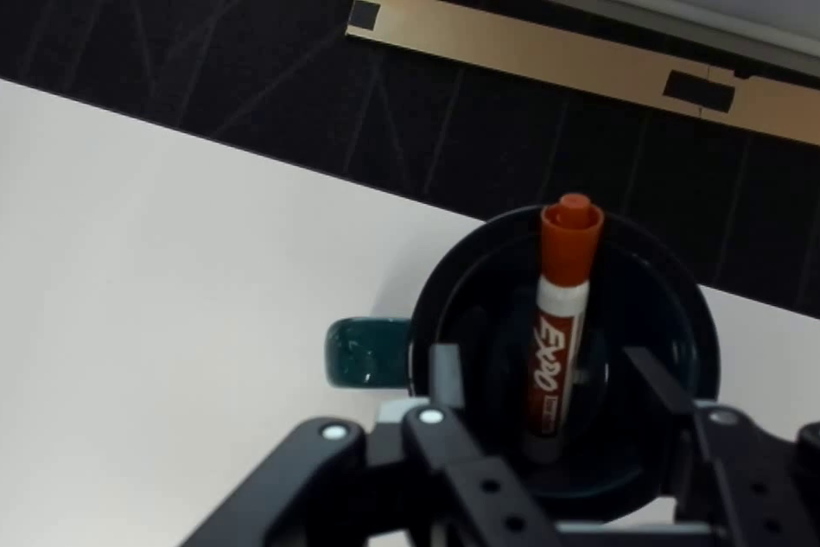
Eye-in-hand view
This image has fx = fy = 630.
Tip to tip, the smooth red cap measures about 3 centimetres.
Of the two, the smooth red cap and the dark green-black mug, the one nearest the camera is the smooth red cap.
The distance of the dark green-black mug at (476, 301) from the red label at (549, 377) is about 4 centimetres.
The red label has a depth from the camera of 23 centimetres.
